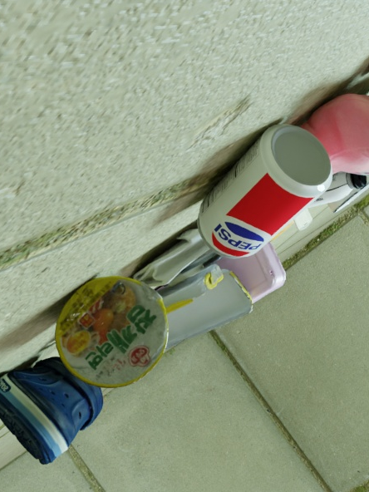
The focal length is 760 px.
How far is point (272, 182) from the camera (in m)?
0.632
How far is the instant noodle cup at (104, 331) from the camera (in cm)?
72.8
